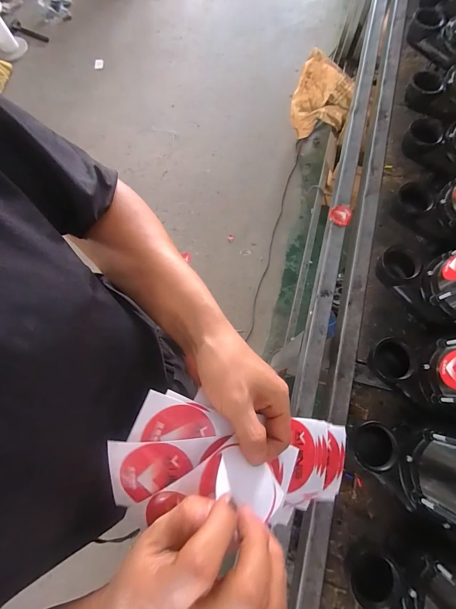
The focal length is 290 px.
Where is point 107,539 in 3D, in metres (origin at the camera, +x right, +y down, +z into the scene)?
(-0.157, 0.305, 0.374)

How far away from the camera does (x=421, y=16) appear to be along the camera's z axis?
2.562 ft

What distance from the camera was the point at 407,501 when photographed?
17.67 inches

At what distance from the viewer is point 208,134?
1864 mm

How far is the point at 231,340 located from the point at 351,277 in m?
0.474

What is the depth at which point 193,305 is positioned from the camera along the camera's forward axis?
0.286 metres

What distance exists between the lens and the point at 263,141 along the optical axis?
1.870 metres

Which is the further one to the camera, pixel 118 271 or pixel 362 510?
pixel 362 510

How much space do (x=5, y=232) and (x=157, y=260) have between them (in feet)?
0.449

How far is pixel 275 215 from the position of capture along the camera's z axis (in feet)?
5.486

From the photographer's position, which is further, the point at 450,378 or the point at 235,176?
the point at 235,176

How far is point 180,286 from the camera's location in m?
0.295

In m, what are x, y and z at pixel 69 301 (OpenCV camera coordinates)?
(-0.115, -0.002, 0.208)

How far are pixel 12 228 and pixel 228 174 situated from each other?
5.868 ft

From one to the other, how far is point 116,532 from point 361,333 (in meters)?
0.537

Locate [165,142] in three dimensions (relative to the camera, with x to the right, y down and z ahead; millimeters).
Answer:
(-394, -1019, 1811)

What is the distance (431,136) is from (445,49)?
1.089 ft

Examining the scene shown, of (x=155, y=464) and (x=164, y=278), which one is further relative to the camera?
(x=164, y=278)

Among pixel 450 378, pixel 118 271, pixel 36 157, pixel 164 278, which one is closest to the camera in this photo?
pixel 36 157

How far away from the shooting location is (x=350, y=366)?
585mm

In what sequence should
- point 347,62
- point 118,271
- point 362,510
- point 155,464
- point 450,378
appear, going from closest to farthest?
point 155,464 → point 118,271 → point 450,378 → point 362,510 → point 347,62

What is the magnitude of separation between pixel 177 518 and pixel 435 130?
822mm

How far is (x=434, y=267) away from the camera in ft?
1.751
